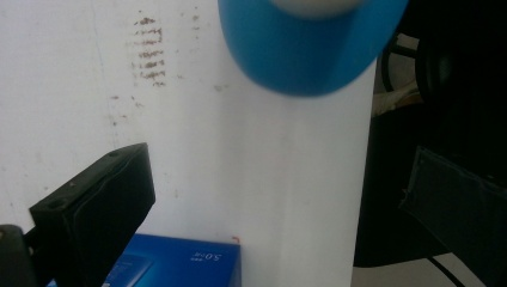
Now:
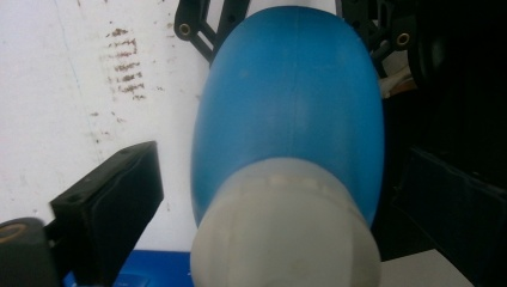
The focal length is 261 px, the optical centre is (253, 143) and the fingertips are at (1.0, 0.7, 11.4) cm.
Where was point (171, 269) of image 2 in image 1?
[175, 254]
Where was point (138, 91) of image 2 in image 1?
[158, 78]
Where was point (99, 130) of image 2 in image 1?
[117, 113]
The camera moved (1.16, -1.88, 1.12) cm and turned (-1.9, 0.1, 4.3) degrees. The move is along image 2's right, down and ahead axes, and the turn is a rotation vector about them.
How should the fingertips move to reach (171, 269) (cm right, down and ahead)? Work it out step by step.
Match in image 1: (175, 254)
Lens distortion: small
Corrected for the turn = (175, 254) rotated by (1.9, -0.1, -4.3) degrees = (184, 249)
Disparity in y = 249 - 269 = -20 px
Pixels from centre = 249 - 143 = 106 px
Depth = (focal length × move down - pixels from centre × move ahead) / disparity = (261 × (-1.88) - 106 × 1.12) / (-20) = (-490.68 - 118.72) / (-20) = -609.4 / (-20) = 30.5 cm
Right of the camera ≈ -9.7 cm
Down from the camera ≈ 14.9 cm
From the fingertips = (right, down, depth) - fingertips = (-9.7, 14.9, 30.5) - (1.0, 0.7, 11.4) = (-10.7, 14.2, 19.1) cm
Between the fingers? no
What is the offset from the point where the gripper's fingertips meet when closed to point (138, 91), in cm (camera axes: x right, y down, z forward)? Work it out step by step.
Match in image 1: (158, 78)
Lens distortion: small
Corrected for the turn = (158, 78) rotated by (1.9, -0.1, -4.3) degrees = (152, 76)
Disparity in y = 76 - 91 = -15 px
Pixels from centre = 76 - 143 = -67 px
Depth = (focal length × move down - pixels from centre × move ahead) / disparity = (261 × (-1.88) - (-67) × 1.12) / (-15) = (-490.68 - (-75.04)) / (-15) = -415.64 / (-15) = 27.7 cm
Right of the camera ≈ -12.4 cm
Down from the camera ≈ -5.6 cm
From the fingertips = (right, down, depth) - fingertips = (-12.4, -5.6, 27.7) - (1.0, 0.7, 11.4) = (-13.4, -6.3, 16.3) cm
Between the fingers? no
